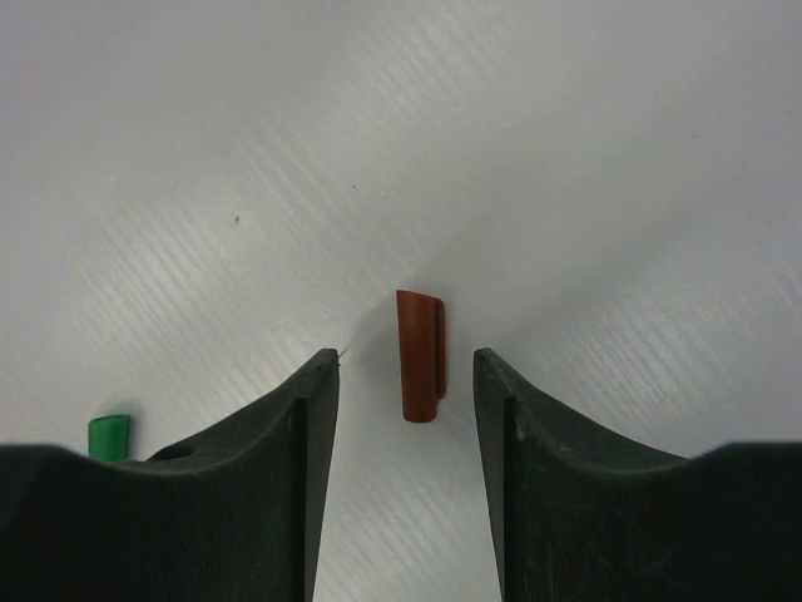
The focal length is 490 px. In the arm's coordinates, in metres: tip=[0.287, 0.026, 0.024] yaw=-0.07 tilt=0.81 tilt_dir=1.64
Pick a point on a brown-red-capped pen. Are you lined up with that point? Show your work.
Brown-red-capped pen: at (421, 312)
Where the gripper would land if lowered straight down: (406, 358)
Offset right in the image ≈ 0.005 m
Offset up in the image ≈ 0.014 m
Image right, in the arm's axes = (cos(yaw), sin(yaw)) = (cos(-0.07), sin(-0.07)) = (0.998, -0.070)
Image up, in the arm's axes = (-sin(yaw), cos(yaw)) = (0.070, 0.998)
Move = offset right × image right + offset up × image up = 0.005 × (0.998, -0.070) + 0.014 × (0.070, 0.998) = (0.006, 0.014) m
Goal = tip + move = (0.287, 0.026) + (0.006, 0.014) = (0.293, 0.040) m
Length of the move = √(0.006² + 0.014²) = 0.015 m
Lined up (within 0.02 m)? 0.015 < 0.02, so yes
